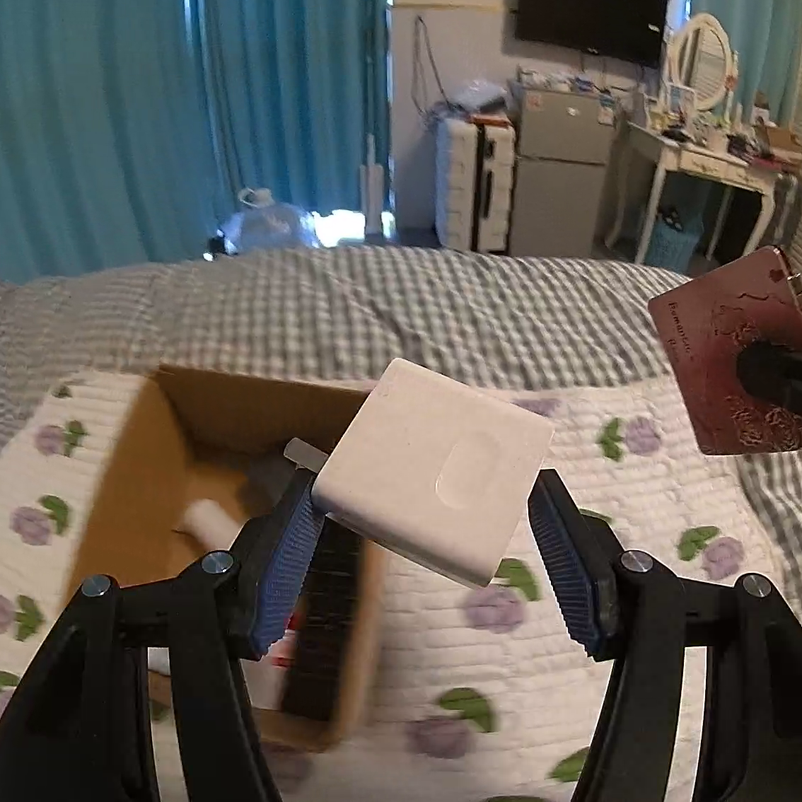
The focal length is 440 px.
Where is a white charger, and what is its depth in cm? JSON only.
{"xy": [432, 471], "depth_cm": 10.3}
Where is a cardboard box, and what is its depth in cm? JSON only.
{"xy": [192, 433], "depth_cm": 33.7}
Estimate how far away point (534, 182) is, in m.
1.647
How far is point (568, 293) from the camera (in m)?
0.528
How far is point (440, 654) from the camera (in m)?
0.259
